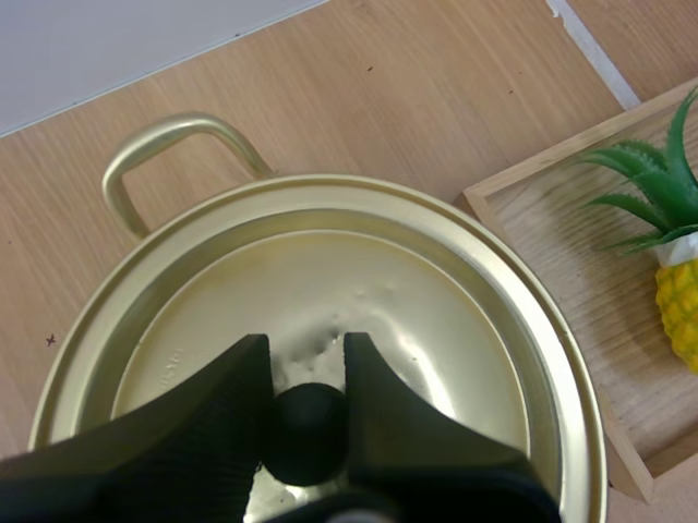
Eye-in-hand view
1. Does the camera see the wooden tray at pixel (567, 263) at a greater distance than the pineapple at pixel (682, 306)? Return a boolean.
true
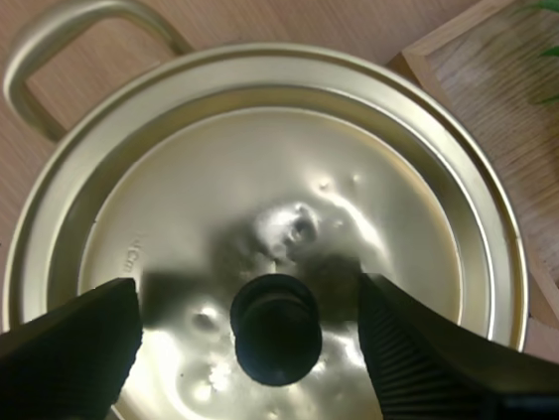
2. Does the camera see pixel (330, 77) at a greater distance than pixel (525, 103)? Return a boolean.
false
